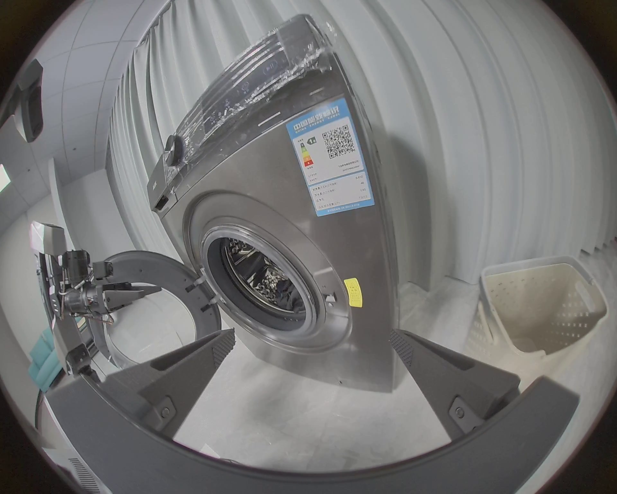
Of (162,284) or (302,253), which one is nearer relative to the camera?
(302,253)

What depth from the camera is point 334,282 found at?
0.816 feet

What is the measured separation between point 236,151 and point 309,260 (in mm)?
184

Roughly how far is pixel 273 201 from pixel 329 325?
0.25 m

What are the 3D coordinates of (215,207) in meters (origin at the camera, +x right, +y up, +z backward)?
(-0.169, 0.073, -0.277)

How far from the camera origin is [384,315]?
0.23 m

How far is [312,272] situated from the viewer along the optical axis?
0.26 meters

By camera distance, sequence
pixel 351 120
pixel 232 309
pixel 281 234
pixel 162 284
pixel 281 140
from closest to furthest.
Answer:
pixel 351 120
pixel 281 140
pixel 281 234
pixel 162 284
pixel 232 309

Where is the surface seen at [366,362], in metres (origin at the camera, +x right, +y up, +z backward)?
(0.134, -0.264, -0.325)

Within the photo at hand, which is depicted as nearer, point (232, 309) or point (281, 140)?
point (281, 140)

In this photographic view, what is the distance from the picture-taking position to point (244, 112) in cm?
15.3

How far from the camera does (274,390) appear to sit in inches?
21.18

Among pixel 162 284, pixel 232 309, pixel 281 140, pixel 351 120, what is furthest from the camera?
pixel 232 309

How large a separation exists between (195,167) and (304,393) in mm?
754

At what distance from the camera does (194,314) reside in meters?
0.42

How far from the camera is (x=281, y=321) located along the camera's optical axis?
0.46m

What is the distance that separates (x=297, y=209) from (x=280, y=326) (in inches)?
14.54

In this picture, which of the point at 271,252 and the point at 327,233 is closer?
the point at 327,233

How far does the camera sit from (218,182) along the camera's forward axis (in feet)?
0.77

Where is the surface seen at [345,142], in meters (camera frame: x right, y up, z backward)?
(0.035, 0.100, -0.143)

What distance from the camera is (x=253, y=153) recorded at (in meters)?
0.18

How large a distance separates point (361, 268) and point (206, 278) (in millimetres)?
451

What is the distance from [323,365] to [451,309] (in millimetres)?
607
